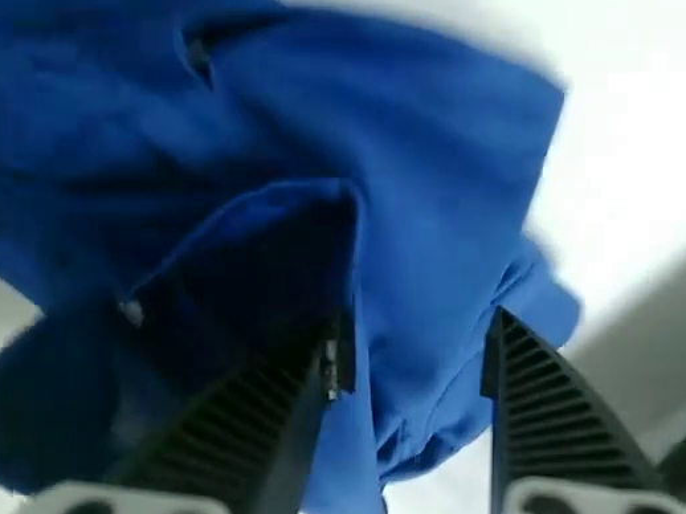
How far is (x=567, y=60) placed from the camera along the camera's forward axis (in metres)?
0.154

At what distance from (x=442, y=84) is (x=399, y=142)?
18 millimetres

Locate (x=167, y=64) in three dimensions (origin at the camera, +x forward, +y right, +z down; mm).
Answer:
(140, -40, -44)

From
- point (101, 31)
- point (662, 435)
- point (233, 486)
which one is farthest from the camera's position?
point (662, 435)

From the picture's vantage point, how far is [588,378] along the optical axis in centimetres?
18.5

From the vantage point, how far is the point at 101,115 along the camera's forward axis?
14.8 centimetres

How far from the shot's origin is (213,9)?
140 millimetres

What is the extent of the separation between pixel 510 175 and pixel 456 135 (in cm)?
1.8

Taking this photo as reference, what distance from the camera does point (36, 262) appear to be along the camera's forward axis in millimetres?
159

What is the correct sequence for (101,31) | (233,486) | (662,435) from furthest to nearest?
(662,435) > (101,31) > (233,486)

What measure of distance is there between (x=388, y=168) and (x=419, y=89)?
2.1cm

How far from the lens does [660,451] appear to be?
0.183 m

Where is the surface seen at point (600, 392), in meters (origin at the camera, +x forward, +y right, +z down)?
(0.187, 0.082, 0.043)

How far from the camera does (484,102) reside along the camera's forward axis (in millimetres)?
149

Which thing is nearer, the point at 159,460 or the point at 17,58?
the point at 159,460

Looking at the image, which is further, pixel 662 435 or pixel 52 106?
pixel 662 435

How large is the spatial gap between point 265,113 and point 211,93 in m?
0.014

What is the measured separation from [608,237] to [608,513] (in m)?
0.113

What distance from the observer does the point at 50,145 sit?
15.2 cm

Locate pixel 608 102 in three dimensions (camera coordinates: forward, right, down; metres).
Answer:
(0.157, 0.072, -0.042)

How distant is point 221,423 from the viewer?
96 millimetres

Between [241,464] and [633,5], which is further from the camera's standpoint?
[633,5]

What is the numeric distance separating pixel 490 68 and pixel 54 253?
0.120m
